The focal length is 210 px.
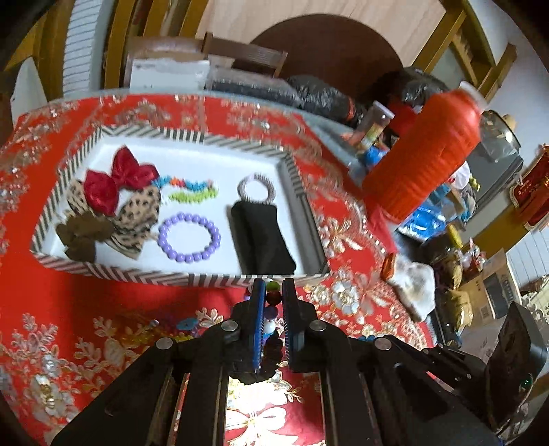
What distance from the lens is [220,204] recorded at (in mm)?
267

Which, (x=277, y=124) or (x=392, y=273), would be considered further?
(x=277, y=124)

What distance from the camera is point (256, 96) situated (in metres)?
0.60

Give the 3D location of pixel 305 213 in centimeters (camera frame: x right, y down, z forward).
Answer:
(4.2, -2.3, 28.4)

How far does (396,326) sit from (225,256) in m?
0.27

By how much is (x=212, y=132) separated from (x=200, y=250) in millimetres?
265

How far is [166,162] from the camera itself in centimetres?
27.1

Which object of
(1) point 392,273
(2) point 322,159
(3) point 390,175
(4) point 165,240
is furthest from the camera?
(2) point 322,159

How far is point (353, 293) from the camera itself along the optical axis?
26.9cm

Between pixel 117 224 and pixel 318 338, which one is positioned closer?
pixel 318 338

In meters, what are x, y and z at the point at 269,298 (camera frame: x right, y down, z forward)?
(-0.003, 0.040, 0.118)

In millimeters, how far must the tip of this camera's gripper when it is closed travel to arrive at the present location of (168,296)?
117

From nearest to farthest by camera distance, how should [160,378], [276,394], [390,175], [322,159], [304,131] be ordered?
1. [160,378]
2. [276,394]
3. [390,175]
4. [322,159]
5. [304,131]

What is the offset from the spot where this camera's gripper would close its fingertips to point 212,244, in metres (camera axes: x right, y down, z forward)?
(-0.068, -0.019, 0.095)

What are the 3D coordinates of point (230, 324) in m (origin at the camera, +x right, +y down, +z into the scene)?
(-0.018, 0.039, 0.080)

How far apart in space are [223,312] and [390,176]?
0.35 metres

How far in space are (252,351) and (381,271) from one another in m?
0.31

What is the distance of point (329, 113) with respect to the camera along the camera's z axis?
0.79 metres

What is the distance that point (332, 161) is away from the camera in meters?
0.47

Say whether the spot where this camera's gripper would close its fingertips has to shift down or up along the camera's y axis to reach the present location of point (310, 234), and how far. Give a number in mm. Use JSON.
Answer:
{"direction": "up", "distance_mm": 29}

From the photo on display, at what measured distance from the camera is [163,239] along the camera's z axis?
0.20m

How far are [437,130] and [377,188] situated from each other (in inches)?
6.60

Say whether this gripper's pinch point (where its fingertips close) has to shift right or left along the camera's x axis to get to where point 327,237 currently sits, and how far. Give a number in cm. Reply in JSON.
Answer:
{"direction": "right", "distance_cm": 8.0}

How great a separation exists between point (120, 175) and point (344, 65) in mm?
1313

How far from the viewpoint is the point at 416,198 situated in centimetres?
32.8

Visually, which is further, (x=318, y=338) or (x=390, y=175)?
(x=390, y=175)

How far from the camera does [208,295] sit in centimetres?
19.6
